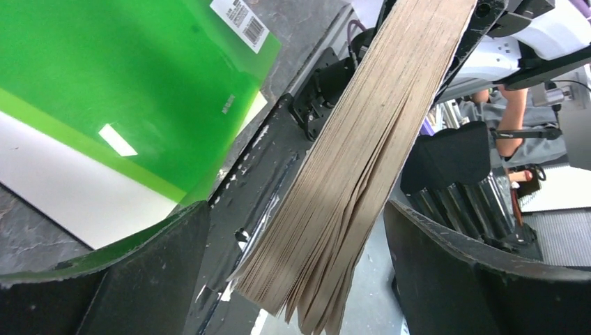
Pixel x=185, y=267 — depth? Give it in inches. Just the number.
4.6
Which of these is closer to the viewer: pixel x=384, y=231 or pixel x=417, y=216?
pixel x=417, y=216
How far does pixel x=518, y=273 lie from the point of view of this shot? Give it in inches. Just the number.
2.5
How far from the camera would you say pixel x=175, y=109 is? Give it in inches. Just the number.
11.1
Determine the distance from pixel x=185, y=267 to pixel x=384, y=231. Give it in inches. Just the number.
20.9
